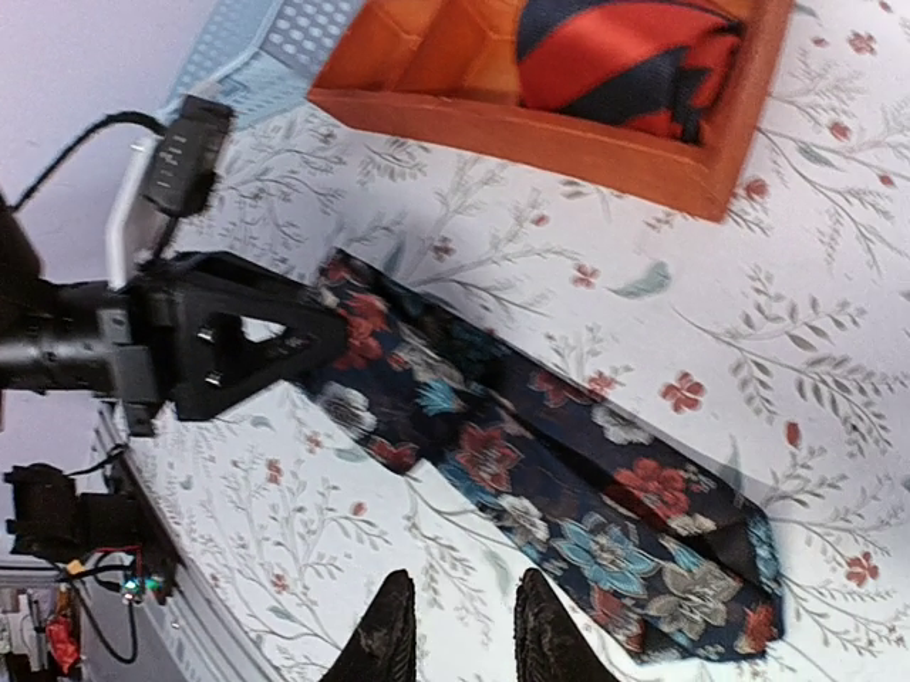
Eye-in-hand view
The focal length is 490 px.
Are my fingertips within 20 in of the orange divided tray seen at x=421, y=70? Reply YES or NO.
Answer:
YES
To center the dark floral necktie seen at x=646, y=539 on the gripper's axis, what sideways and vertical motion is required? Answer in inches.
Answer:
right 2.7 in, down 1.9 in
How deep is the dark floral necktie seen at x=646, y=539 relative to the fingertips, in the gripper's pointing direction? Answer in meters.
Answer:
0.051 m
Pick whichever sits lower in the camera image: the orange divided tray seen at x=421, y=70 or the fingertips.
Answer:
the fingertips
